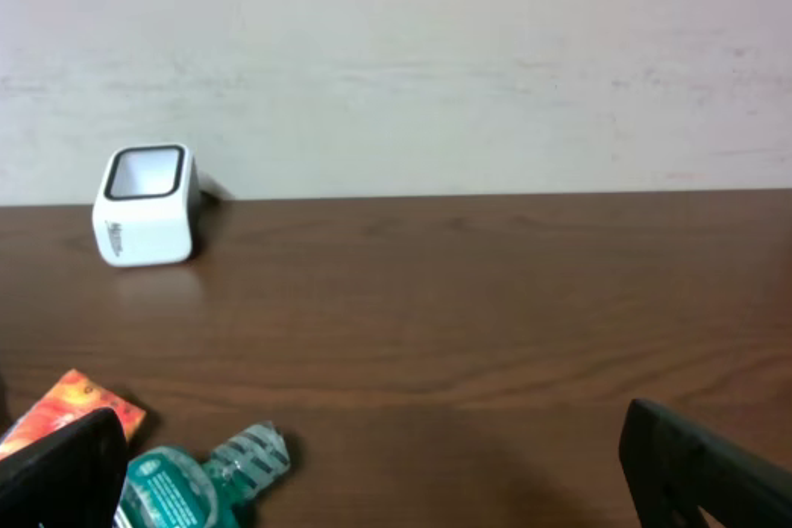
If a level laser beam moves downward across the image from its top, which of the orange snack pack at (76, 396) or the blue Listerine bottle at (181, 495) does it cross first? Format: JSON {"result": "the orange snack pack"}
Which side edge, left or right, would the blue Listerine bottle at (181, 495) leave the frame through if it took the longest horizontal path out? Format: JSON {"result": "right"}
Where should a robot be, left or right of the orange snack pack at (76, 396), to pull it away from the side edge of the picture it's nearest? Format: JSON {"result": "right"}
